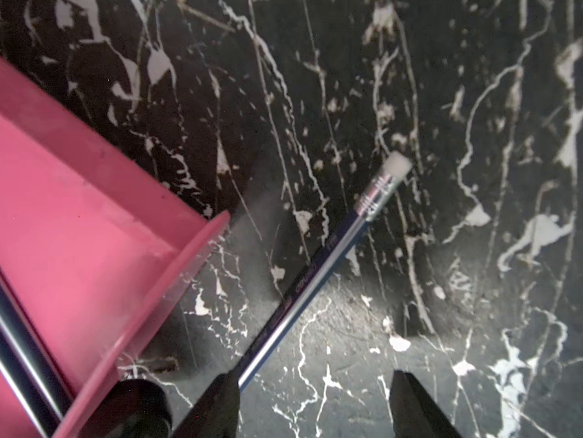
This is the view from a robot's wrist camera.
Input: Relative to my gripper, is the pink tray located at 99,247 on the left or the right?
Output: Left, judging by the image.
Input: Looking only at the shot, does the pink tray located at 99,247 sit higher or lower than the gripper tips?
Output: The pink tray located at 99,247 is higher in the shot.
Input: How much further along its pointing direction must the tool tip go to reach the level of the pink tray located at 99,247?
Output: Close to 3.5 cm.
